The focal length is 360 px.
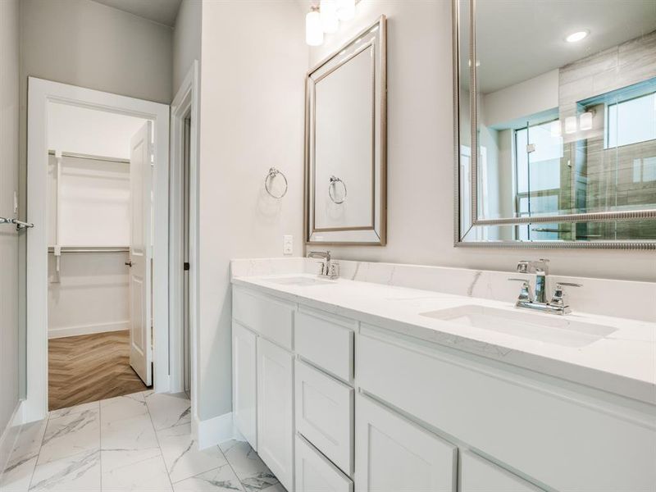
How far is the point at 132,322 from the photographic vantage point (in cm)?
291

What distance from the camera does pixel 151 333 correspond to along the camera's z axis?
2.50 m

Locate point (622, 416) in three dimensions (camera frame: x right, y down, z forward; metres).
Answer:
(0.44, 0.25, 0.53)

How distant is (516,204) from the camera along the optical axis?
47.4 inches

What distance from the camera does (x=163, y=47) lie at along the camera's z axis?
8.20 feet

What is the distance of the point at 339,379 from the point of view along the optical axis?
1.09 metres

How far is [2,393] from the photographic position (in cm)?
164

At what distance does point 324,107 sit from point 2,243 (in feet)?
5.64

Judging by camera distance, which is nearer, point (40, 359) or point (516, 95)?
point (516, 95)

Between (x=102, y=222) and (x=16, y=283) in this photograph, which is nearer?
(x=16, y=283)

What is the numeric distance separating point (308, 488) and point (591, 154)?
140 centimetres

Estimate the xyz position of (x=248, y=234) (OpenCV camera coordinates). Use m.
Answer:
(-0.44, -0.07, 1.95)

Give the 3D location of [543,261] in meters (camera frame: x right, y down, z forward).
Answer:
(0.63, 0.05, 1.04)

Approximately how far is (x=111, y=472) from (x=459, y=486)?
1596 millimetres

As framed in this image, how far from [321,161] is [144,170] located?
1.38 meters

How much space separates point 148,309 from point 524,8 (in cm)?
263

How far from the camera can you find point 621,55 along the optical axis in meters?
0.97

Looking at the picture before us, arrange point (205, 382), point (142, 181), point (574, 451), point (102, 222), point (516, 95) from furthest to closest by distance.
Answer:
point (102, 222) → point (142, 181) → point (205, 382) → point (516, 95) → point (574, 451)

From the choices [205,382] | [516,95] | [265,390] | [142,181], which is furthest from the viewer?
[142,181]

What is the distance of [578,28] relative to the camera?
106 cm

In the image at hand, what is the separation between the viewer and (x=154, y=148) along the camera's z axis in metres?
2.45

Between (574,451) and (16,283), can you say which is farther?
(16,283)

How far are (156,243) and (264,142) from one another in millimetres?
1081
